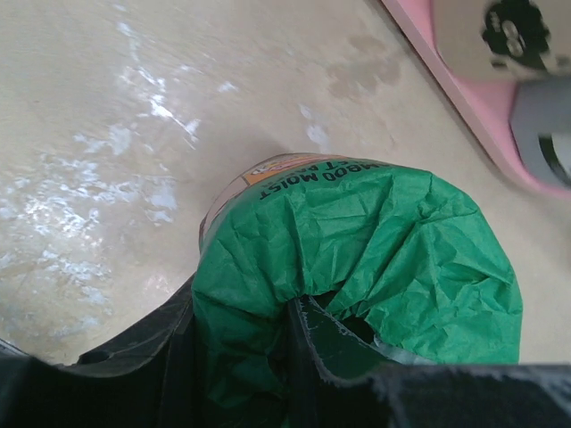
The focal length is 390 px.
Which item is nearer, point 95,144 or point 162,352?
point 162,352

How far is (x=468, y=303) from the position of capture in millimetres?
127

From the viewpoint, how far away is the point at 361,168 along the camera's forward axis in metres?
0.12

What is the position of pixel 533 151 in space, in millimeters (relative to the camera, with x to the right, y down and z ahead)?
(176, -45, 279)

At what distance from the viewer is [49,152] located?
251mm

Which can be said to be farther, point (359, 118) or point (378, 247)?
point (359, 118)

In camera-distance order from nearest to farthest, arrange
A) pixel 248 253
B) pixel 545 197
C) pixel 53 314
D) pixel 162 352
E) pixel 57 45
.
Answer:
1. pixel 162 352
2. pixel 248 253
3. pixel 57 45
4. pixel 53 314
5. pixel 545 197

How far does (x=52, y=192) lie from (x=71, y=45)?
0.10 meters

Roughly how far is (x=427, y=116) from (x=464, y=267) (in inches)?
8.42

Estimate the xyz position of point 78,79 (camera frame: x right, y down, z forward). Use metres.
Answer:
(-0.137, -0.089, 0.248)

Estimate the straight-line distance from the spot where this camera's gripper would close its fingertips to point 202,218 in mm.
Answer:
144

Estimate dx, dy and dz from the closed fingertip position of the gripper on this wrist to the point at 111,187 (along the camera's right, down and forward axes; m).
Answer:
(-0.109, -0.044, 0.116)

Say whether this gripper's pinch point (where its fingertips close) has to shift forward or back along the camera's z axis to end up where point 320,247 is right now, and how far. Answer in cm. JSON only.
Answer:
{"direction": "back", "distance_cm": 3.6}

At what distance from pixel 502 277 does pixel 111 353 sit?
11.7 centimetres

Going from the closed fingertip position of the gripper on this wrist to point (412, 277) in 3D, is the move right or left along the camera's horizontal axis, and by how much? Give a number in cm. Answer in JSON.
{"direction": "right", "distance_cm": 5.3}

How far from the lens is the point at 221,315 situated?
10.2cm

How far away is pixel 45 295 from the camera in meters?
0.27

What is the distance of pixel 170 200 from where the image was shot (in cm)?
27.4

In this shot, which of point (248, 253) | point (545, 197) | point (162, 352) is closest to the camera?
point (162, 352)

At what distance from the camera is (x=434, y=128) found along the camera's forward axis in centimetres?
31.2

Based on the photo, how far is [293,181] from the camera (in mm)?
114

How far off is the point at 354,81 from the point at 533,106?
123 mm

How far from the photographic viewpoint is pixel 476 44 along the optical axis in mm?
238

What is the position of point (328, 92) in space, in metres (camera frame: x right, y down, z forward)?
(0.032, -0.091, 0.288)

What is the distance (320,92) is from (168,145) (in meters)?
0.12

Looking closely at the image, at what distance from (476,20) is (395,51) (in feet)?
0.24
